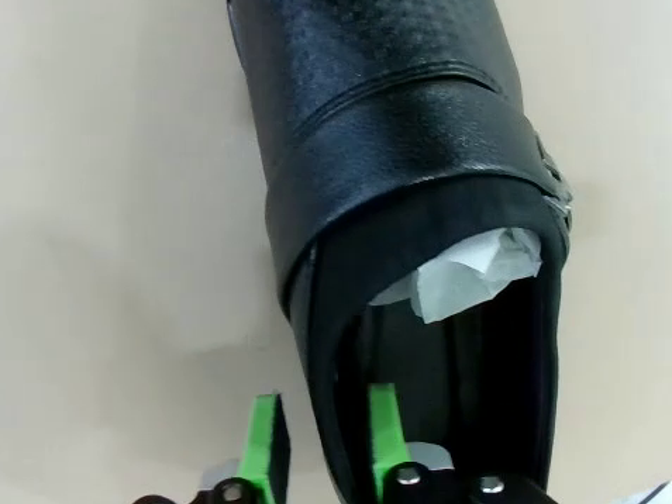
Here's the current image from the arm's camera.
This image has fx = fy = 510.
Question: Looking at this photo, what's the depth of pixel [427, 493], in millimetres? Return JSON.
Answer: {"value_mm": 94}

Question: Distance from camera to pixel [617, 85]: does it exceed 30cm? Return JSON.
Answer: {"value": false}

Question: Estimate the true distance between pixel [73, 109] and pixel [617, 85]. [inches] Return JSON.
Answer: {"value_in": 8.5}

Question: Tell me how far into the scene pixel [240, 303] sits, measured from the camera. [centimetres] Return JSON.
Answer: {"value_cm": 18.9}

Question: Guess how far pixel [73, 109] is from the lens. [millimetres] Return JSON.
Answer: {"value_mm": 165}

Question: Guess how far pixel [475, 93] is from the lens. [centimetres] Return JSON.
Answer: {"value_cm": 10.2}

